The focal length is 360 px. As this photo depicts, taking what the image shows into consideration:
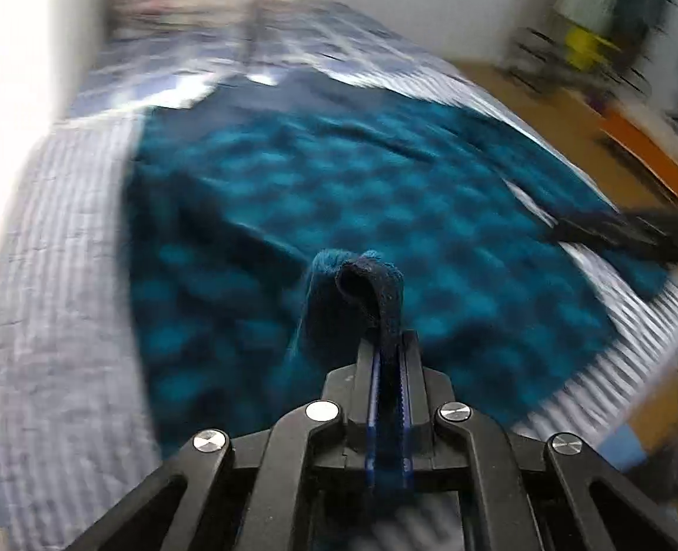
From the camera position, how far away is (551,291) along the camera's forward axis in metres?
0.38

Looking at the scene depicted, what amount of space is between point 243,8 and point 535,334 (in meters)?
1.28

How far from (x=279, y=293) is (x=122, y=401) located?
0.19 meters

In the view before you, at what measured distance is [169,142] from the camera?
49.8cm

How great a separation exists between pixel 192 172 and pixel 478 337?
39.5 cm

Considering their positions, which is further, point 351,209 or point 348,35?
point 348,35

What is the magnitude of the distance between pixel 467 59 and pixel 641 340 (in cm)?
239.2

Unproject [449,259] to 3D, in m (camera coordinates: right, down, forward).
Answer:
(0.121, -0.017, 0.385)

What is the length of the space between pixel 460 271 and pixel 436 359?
0.371ft

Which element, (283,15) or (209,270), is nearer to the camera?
(209,270)

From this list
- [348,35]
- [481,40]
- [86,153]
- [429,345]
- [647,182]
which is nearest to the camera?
[429,345]

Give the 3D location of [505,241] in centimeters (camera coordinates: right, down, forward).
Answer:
(20.7, -4.1, 41.4)

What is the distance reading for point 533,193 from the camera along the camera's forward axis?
19.28 inches

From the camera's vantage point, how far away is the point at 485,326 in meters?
0.34

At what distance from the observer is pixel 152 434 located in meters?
0.27

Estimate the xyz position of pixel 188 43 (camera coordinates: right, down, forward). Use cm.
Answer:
(-48.6, -68.3, 86.5)

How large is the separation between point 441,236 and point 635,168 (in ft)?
6.28

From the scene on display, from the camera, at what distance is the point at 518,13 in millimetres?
1833

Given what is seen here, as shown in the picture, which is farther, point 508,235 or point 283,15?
point 283,15

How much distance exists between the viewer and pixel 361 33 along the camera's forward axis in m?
1.05

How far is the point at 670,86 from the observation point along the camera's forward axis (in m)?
1.94

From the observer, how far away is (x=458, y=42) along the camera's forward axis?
1933 mm

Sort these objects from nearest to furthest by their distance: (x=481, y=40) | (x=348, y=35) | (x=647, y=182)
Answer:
(x=348, y=35) < (x=647, y=182) < (x=481, y=40)
